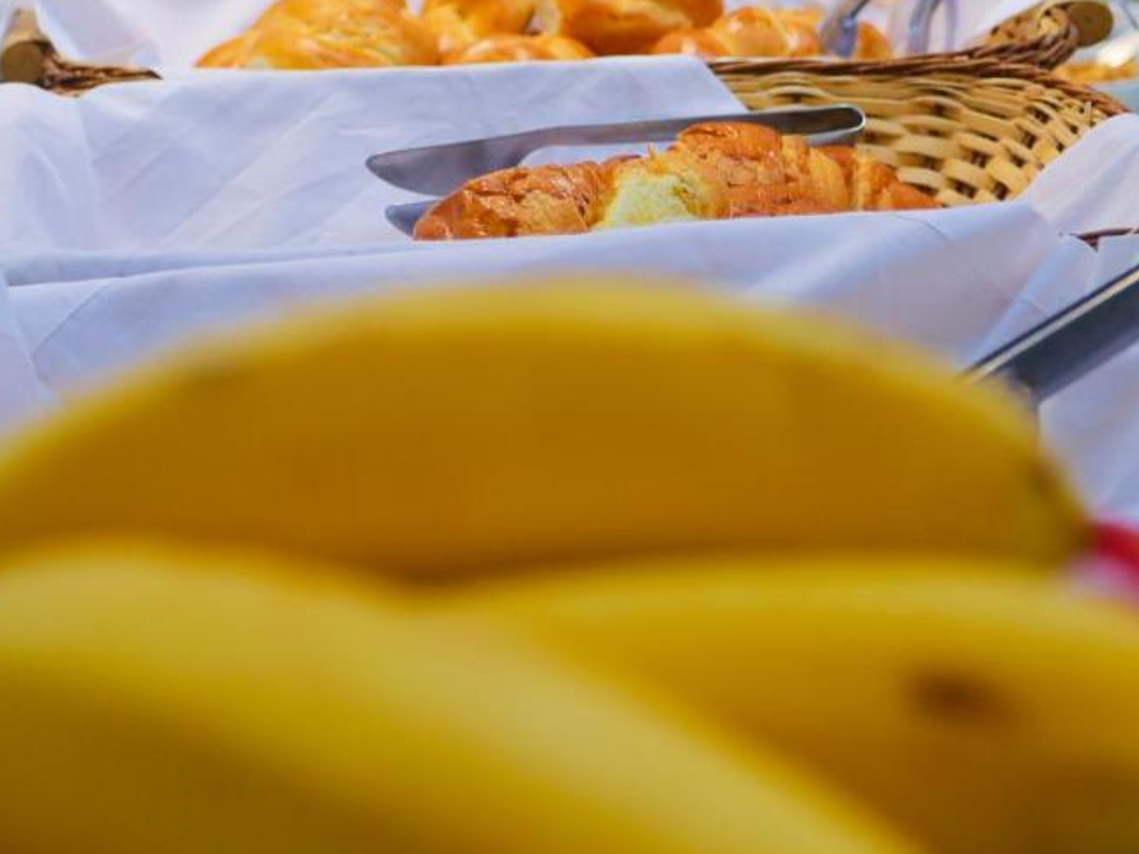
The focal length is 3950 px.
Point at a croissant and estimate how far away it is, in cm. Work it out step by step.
Location: (674, 188)
Endpoints: (418, 223), (924, 191)
Span in pixels = √((924 − 418)² + (223 − 191)²) = 507 px
Physical span ≈ 13.6 cm
Depth = focal length × physical span / span in pixels = 3950 × 13.6 / 507 = 106.0 cm
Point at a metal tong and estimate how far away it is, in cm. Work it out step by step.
Location: (582, 135)
Endpoints: (370, 172), (858, 108)
Span in pixels = √((858 − 370)² + (172 − 108)²) = 492 px
Physical span ≈ 14.1 cm
Depth = focal length × physical span / span in pixels = 3950 × 14.1 / 492 = 113.2 cm
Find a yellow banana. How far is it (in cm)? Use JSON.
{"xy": [517, 442], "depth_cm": 53.6}
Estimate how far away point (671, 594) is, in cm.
53.1
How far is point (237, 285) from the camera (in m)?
0.90
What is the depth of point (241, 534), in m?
0.54
